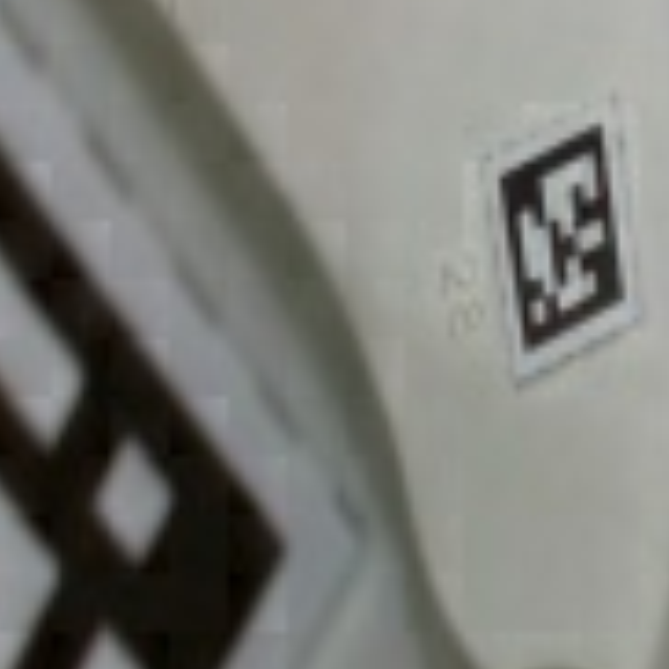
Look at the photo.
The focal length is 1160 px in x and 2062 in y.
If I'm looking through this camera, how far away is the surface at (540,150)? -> Its depth is about 20.9 cm.
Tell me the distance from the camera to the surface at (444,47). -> About 20.6 cm.
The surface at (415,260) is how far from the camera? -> Roughly 21.1 cm.
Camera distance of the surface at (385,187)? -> About 20.9 cm.
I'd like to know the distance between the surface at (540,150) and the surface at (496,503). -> Just about 3.9 cm.
